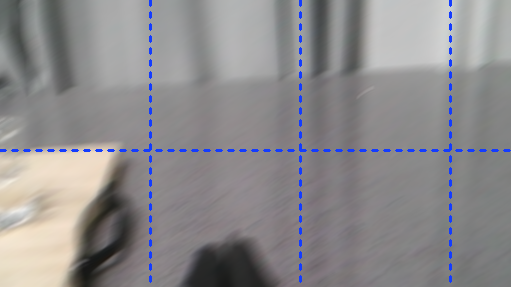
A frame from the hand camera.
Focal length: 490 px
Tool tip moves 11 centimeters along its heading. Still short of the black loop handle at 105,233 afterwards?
Yep
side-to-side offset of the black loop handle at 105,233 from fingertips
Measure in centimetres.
Left 8.3 centimeters
